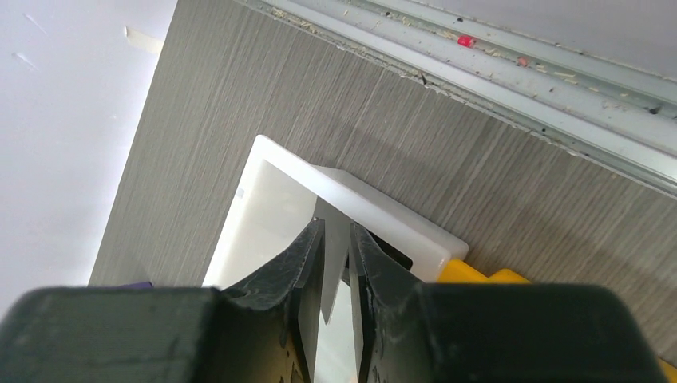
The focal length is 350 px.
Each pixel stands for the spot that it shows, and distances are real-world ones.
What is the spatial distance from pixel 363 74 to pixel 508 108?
100mm

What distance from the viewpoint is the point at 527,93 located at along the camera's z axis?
21.9cm

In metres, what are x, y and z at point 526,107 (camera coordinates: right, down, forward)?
(0.106, -0.049, 0.196)

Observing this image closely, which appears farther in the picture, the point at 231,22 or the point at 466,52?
the point at 231,22

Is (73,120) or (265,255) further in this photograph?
(73,120)

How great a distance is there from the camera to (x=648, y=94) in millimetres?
183

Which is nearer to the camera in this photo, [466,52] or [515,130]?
[515,130]

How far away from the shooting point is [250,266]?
20.8 centimetres

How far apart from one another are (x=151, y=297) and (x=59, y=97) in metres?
0.495

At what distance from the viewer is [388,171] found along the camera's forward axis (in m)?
0.230

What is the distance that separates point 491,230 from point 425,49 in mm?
150

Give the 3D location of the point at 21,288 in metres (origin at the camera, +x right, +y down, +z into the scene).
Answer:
(-0.455, 0.136, 0.487)

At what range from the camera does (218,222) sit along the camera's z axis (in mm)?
339

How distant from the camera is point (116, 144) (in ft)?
1.543

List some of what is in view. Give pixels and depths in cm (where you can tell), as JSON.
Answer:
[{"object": "black card", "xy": [401, 260]}, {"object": "white bin", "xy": [263, 207], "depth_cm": 20.2}]

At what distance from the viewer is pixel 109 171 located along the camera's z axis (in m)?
0.484

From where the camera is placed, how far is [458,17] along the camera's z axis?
0.826 ft

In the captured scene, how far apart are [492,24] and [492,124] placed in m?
0.090
